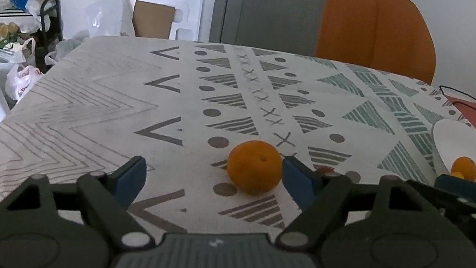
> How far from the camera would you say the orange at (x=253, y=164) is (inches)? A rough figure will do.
7 inches
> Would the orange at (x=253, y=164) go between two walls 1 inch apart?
nope
